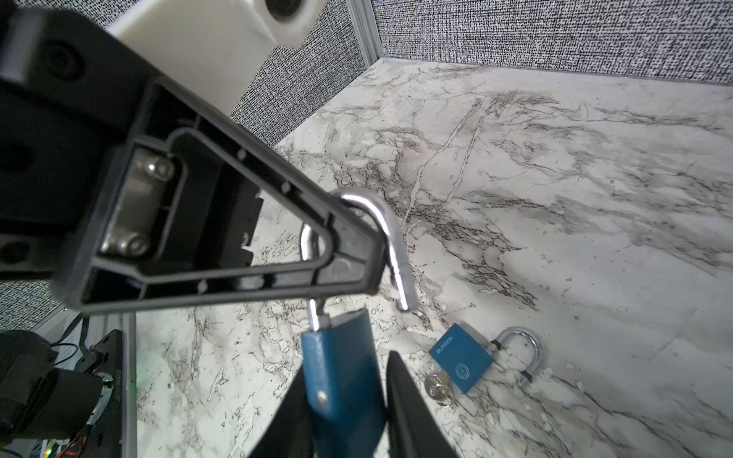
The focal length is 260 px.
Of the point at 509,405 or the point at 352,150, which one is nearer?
the point at 509,405

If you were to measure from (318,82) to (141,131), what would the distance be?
2.188 ft

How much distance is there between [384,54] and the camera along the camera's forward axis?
0.684 meters

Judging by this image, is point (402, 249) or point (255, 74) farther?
point (255, 74)

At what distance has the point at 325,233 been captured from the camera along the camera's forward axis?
6.9 cm

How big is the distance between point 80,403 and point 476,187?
530 millimetres

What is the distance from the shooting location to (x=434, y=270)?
0.891 ft

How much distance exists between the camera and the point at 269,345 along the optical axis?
0.960 feet

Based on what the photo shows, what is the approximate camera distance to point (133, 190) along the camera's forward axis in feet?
0.230

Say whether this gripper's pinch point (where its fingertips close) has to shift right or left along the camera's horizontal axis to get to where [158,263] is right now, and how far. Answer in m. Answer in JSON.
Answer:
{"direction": "left", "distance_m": 0.056}

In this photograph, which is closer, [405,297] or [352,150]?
[405,297]

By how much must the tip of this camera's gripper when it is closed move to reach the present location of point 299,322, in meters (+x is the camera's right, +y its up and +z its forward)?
(-0.065, -0.060, 0.202)

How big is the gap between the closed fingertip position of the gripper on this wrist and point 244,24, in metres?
0.128

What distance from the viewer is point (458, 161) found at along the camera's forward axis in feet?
1.147

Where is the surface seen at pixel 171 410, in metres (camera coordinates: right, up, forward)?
(-0.209, -0.203, 0.290)

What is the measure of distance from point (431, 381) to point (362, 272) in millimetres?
192

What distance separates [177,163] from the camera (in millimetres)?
77

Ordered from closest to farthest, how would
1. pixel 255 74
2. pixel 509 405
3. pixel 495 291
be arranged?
pixel 255 74
pixel 509 405
pixel 495 291

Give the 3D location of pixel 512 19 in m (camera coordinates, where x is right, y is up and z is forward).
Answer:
(0.260, 0.311, 0.422)

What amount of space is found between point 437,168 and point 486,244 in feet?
0.425

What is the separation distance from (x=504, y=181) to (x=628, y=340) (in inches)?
6.82

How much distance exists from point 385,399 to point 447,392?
0.156m

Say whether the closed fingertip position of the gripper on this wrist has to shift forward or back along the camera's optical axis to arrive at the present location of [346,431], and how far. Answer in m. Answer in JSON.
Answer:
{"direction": "back", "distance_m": 0.028}

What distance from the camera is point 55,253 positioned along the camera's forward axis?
69 millimetres

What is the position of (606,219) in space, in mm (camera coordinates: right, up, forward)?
(235, 1, 239)

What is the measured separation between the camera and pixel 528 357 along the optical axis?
202 millimetres

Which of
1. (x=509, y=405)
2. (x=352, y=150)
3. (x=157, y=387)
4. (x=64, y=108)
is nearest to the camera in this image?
(x=64, y=108)
